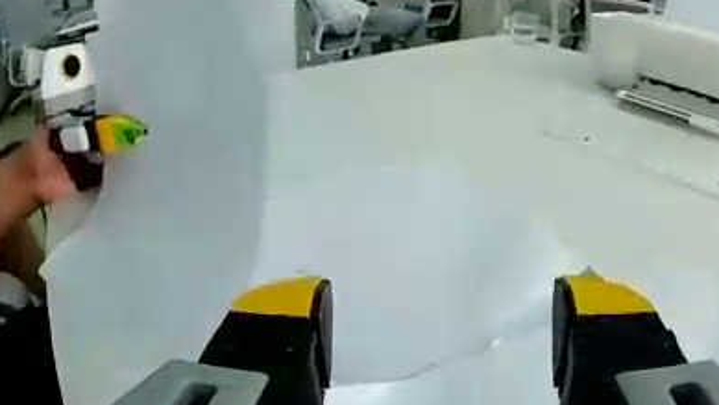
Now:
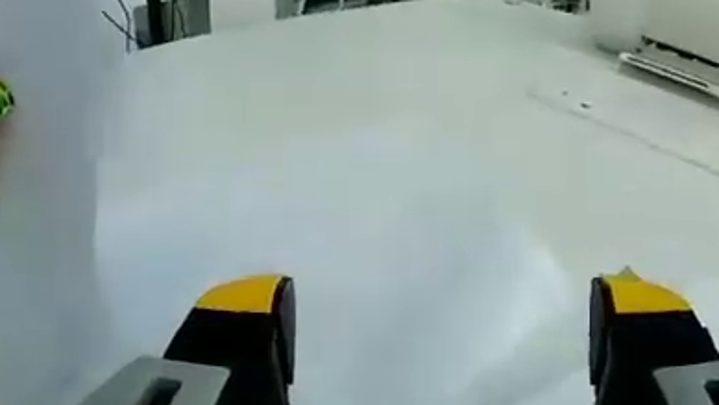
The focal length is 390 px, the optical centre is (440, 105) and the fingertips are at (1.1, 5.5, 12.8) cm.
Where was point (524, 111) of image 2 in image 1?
[538, 145]
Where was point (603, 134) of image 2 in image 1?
[602, 163]
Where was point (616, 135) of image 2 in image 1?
[613, 164]
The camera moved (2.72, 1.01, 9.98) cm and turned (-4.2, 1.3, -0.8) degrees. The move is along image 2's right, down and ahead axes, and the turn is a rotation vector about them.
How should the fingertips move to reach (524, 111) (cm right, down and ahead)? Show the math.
Same point in image 1: (538, 145)
Lens distortion: small
Without the rotation = (538, 145) rotated by (4.2, -1.3, 0.8) degrees = (528, 117)
Parallax in y = 117 − 111 = 6 px, too small to triangulate
Depth by eye ≈ 37.0 cm
Right of the camera = (x − centre x) × depth ÷ focal length = (524 − 440) × 37.0 ÷ 390 = 8.0 cm
Down from the camera = (y − centre y) × depth ÷ focal length = (111 − 105) × 37.0 ÷ 390 = 0.6 cm
From the fingertips = (right, down, depth) − fingertips = (8.0, 0.6, 37.0) − (1.1, 5.5, 12.8) = (6.9, -4.9, 24.2) cm
Would the fingertips close on that exact spot? no
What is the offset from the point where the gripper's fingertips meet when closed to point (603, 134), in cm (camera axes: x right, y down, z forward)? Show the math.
Same point in image 1: (602, 163)
Lens distortion: too large to triangulate
Depth by eye ≈ 33.9 cm
Right of the camera ≈ 15.1 cm
Down from the camera ≈ 2.6 cm
From the fingertips = (right, down, depth) − fingertips = (15.1, 2.6, 33.9) − (1.1, 5.5, 12.8) = (14.0, -2.9, 21.1) cm
Would the fingertips close on that exact spot? no
